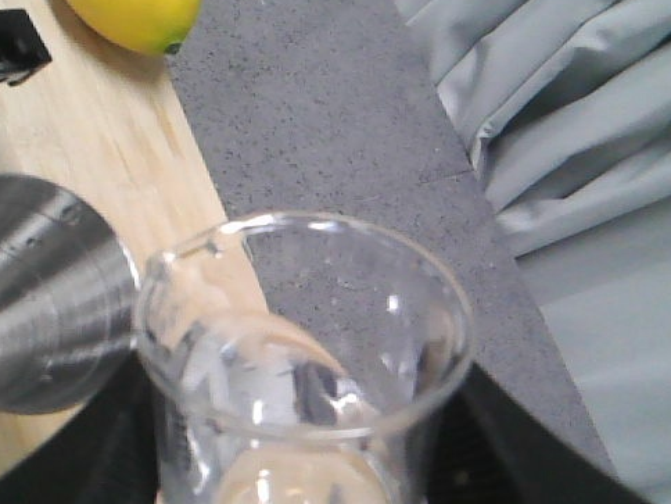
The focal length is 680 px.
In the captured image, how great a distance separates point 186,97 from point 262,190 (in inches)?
2.71

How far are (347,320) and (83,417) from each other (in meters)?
0.047

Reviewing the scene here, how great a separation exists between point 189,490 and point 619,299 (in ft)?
1.839

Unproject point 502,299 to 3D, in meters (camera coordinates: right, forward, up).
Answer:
(0.135, 0.562, -0.038)

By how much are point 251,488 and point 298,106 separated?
383 millimetres

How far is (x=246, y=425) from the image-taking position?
3.35 inches

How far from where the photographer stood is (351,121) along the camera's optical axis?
49.4cm

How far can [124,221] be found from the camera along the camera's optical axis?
29.5 cm

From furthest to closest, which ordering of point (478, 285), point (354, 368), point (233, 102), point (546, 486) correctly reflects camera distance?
point (478, 285), point (233, 102), point (354, 368), point (546, 486)

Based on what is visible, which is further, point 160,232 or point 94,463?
point 160,232

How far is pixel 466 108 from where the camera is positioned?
1.991 ft

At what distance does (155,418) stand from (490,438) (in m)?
0.048

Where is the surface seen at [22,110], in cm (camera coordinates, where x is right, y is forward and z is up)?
(-13.1, 27.7, 5.9)

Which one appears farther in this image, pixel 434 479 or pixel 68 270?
pixel 68 270

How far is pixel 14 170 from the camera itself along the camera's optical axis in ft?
0.870

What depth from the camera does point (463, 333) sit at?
99mm

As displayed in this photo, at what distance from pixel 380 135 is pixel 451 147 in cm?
10.4

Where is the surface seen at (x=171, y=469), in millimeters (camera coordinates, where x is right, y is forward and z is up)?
(-23, 98, -31)

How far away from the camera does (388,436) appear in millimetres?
90

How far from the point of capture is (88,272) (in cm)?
14.2

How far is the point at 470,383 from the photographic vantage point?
0.101m

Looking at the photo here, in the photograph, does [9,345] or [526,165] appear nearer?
[9,345]

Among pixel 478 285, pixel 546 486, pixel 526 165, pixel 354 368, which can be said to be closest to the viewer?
pixel 546 486
